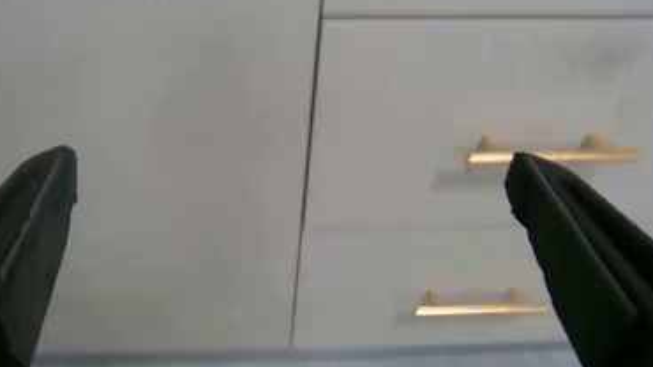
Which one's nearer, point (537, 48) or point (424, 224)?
Point (537, 48)
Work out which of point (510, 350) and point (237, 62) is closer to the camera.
Point (237, 62)
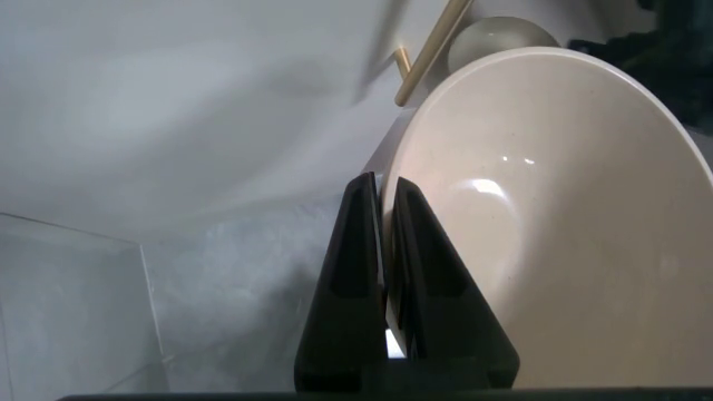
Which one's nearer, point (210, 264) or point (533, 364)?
Point (533, 364)
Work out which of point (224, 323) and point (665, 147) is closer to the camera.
Point (665, 147)
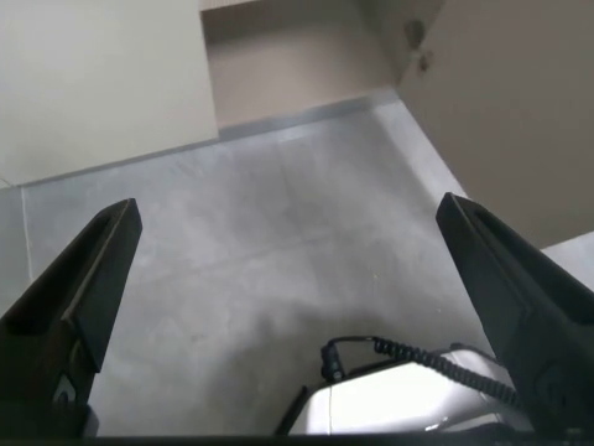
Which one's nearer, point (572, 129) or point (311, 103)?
Point (572, 129)
